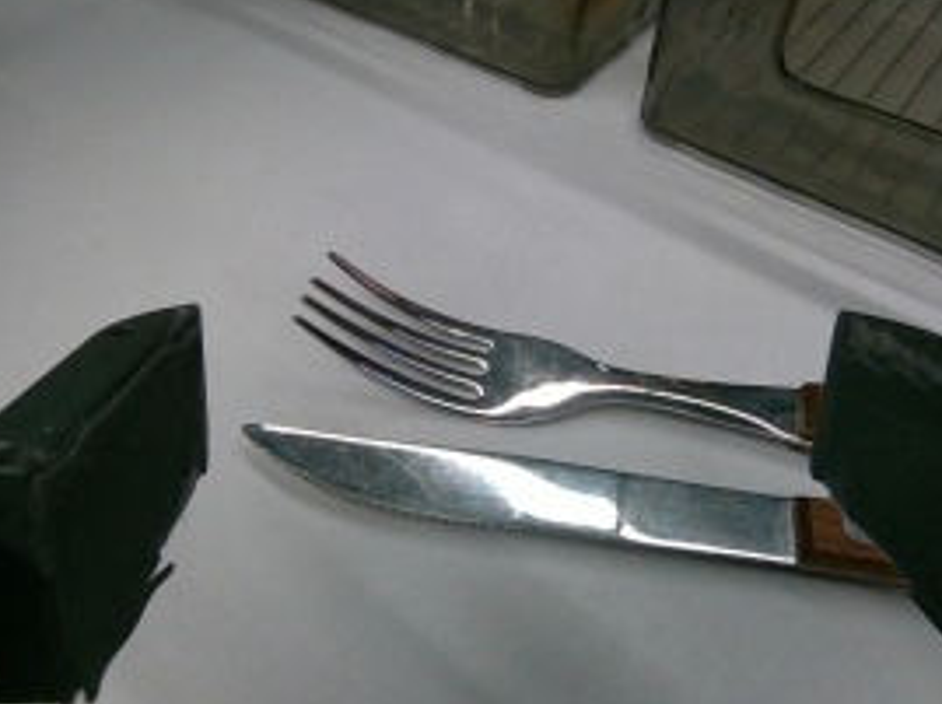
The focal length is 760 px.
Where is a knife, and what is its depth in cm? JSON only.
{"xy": [516, 495], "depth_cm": 14.7}
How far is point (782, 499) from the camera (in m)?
0.142
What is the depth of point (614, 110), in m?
0.231
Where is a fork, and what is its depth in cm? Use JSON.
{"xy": [481, 359], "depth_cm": 17.1}
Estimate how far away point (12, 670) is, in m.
0.062
